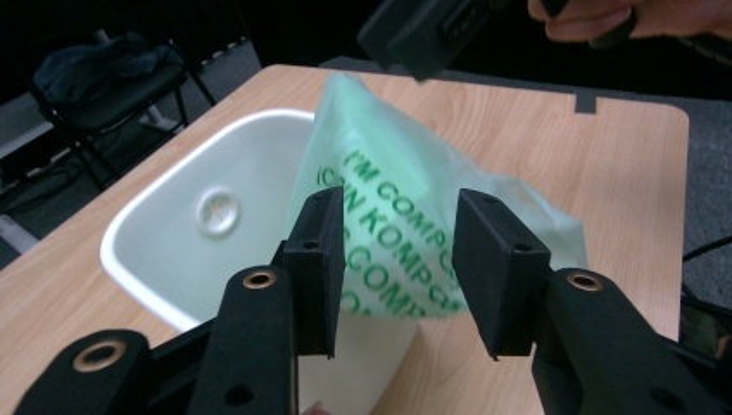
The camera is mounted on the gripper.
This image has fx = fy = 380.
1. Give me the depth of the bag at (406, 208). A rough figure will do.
13 centimeters
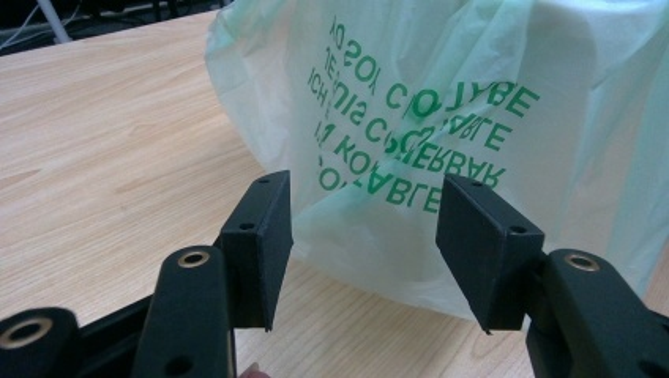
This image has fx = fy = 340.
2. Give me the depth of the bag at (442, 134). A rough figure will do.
13 centimeters
